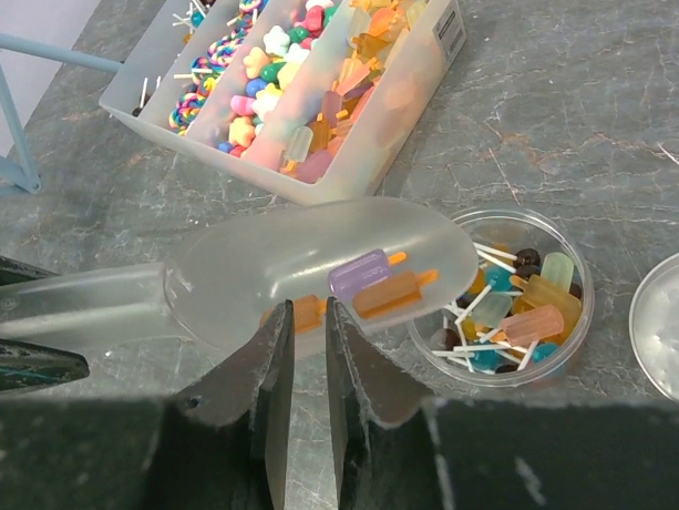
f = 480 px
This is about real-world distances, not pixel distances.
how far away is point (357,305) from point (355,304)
Looks like 1 mm.
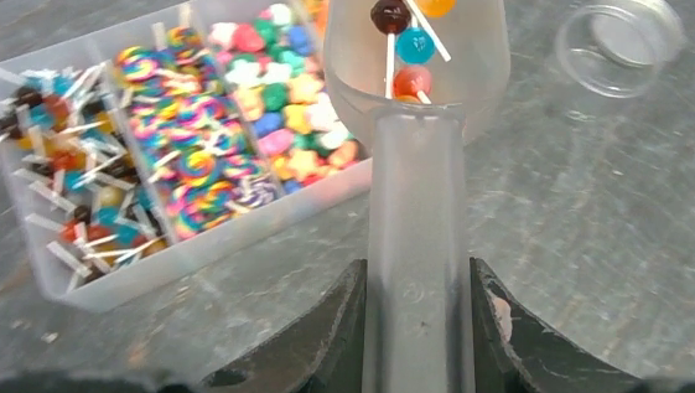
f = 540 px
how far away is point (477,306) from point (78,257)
Looks like 331 mm.
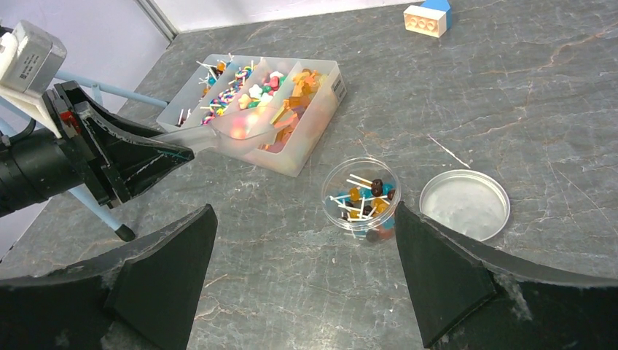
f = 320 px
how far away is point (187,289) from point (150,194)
Looks like 476 mm.
